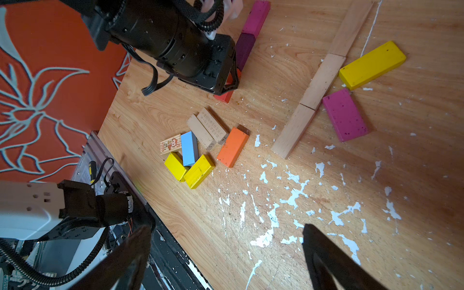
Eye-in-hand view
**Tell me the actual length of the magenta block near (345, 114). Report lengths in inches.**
Approximately 2.4 inches.

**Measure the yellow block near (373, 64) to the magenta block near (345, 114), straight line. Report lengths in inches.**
Approximately 2.6 inches.

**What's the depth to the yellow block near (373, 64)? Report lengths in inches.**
Approximately 8.0 inches.

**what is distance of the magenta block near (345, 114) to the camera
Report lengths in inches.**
Approximately 8.2 inches.

